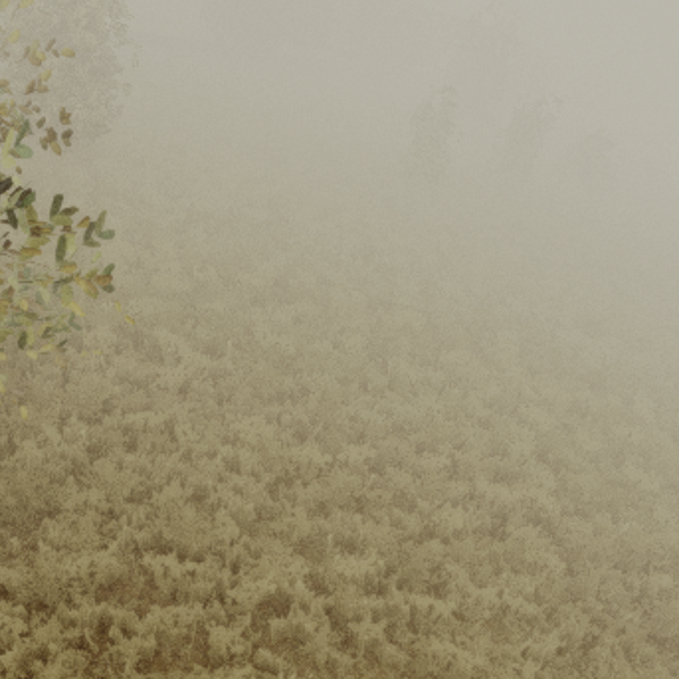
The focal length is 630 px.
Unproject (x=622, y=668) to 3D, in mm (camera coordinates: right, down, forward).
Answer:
(3358, 3896, 6970)

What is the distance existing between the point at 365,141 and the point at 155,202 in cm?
1553

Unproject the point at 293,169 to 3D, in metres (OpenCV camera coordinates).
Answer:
(-1.53, -5.48, 22.46)

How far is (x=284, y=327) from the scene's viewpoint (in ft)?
41.6

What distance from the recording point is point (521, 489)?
939 centimetres

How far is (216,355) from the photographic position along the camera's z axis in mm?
11349

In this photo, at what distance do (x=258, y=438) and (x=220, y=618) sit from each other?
291 centimetres

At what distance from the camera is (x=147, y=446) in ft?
26.7

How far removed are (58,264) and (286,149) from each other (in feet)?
70.6

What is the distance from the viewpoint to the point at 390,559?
300 inches

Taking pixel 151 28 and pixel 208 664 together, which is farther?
pixel 151 28

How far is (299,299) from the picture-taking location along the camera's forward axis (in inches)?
533

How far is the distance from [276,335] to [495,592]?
19.1ft

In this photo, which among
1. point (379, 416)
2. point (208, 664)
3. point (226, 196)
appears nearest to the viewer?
point (208, 664)

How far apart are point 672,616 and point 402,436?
470 cm

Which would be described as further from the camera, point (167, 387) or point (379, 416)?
point (379, 416)

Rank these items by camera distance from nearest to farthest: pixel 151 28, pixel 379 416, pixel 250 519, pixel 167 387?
pixel 250 519 < pixel 167 387 < pixel 379 416 < pixel 151 28

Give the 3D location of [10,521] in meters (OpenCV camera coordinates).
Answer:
(-3.76, 2.10, 6.97)

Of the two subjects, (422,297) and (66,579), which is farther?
(422,297)
